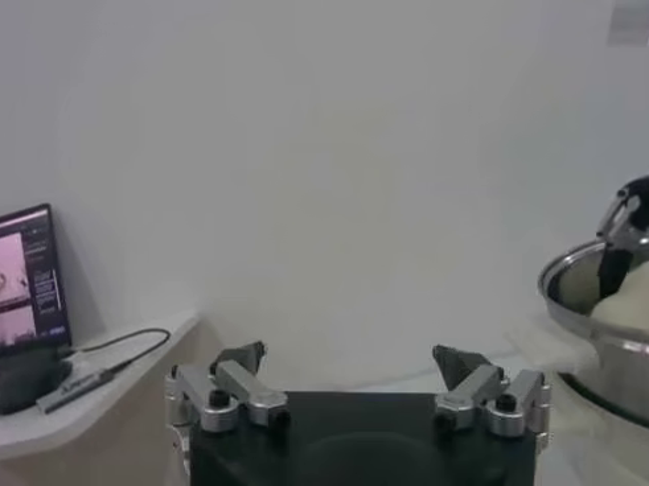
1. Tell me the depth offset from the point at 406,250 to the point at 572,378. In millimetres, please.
-350
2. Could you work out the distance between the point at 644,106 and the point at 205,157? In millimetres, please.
686
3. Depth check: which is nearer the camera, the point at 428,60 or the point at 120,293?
point at 428,60
